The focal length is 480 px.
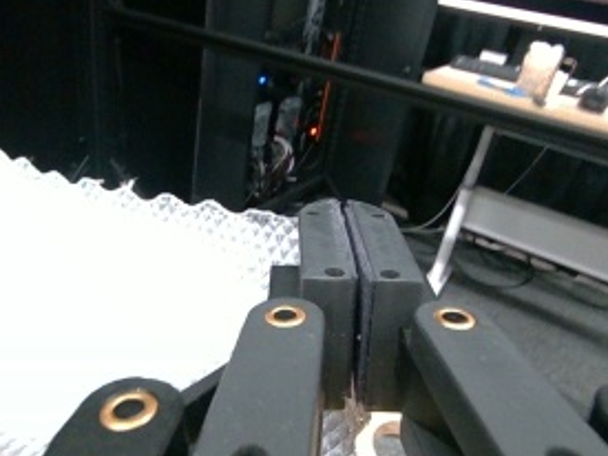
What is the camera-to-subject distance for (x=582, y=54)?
1.299 meters

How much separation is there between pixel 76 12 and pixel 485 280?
5.121ft

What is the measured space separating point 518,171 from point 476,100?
0.874 meters

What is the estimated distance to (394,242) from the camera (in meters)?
0.091

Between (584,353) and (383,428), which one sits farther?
(584,353)

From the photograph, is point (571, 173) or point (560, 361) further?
point (571, 173)

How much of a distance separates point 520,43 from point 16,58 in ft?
5.031

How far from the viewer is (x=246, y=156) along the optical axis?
1562mm

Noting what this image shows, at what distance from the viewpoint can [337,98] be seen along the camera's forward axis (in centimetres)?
195.2

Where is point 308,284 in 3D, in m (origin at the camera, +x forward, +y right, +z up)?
(0.079, 0.001, -0.009)

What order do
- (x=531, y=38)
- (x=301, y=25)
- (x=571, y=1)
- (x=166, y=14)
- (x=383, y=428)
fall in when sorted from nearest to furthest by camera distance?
(x=383, y=428)
(x=571, y=1)
(x=166, y=14)
(x=531, y=38)
(x=301, y=25)

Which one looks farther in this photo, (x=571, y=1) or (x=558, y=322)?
(x=558, y=322)

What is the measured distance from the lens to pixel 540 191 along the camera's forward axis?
1704 mm

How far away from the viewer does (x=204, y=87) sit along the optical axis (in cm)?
149.8

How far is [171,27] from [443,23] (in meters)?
1.042

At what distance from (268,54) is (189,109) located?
1.968 feet

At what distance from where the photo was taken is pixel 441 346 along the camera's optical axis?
2.55 inches

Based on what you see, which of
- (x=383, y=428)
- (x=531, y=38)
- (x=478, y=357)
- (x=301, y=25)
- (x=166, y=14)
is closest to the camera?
(x=478, y=357)

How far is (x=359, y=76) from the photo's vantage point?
0.968 metres

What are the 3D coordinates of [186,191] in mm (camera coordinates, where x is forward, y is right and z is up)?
(1705, -416, 130)

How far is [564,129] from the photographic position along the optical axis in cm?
83.5

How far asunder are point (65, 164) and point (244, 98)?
55.9 cm

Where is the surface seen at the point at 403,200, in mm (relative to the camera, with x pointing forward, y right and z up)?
(2010, 415, 115)
